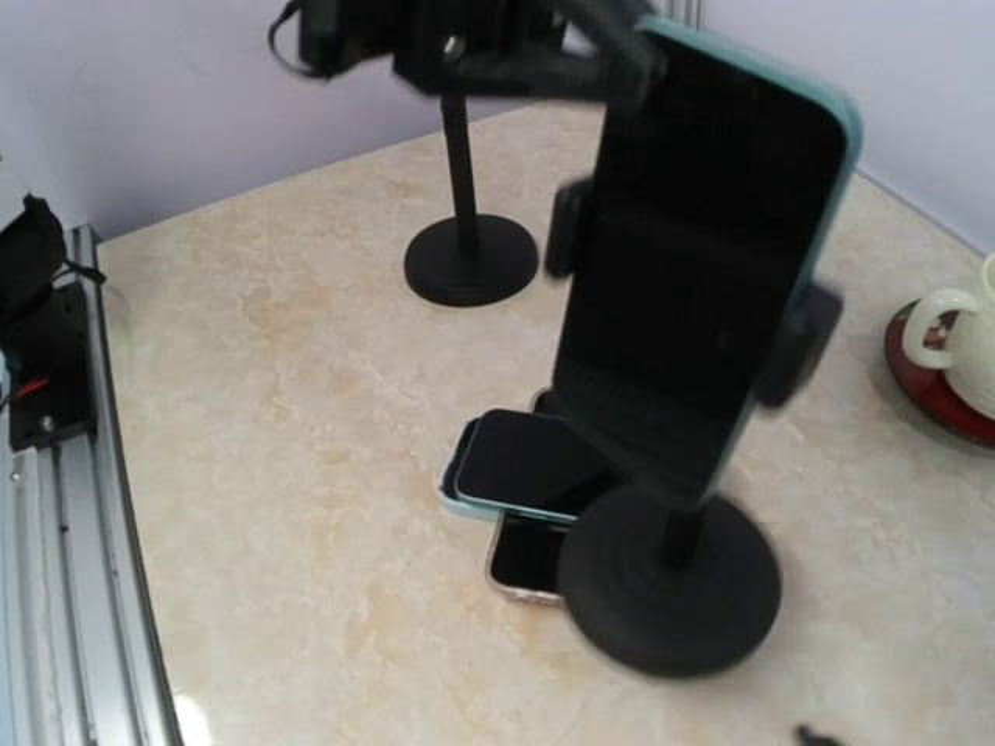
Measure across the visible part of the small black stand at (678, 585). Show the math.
Real size ≈ 11.1 cm
Edges: (560, 570), (779, 598)
Size in the image = √((779 − 560)² + (598 − 570)²) = 221 px
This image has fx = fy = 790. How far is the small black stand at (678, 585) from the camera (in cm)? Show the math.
Distance from the camera = focal length × real size / size in the image = 790 × 11.1 / 221 = 39.7 cm
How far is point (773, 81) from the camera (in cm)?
17.4
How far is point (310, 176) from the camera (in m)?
0.797
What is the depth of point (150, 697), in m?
0.404
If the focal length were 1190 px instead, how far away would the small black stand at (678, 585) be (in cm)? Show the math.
Distance from the camera = focal length × real size / size in the image = 1190 × 11.1 / 221 = 59.8 cm
